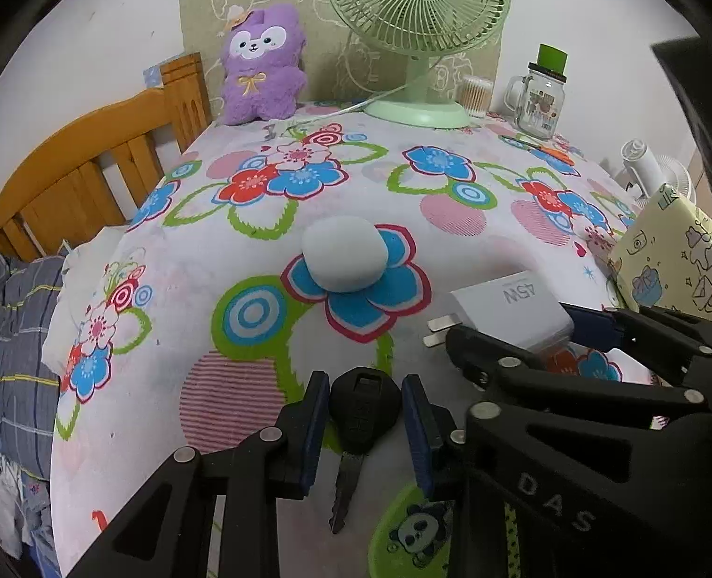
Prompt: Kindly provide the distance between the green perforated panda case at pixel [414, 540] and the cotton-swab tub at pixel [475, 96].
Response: Roughly 57.1cm

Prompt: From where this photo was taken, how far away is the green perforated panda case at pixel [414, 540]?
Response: Roughly 7.5cm

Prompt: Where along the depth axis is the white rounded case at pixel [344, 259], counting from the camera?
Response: Roughly 15.3cm

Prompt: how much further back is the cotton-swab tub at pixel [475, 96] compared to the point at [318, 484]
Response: Roughly 29.8cm

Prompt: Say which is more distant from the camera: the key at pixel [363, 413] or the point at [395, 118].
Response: The point at [395, 118]

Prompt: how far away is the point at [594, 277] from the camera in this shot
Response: Roughly 17.2cm

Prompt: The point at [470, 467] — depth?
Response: Roughly 5.5cm

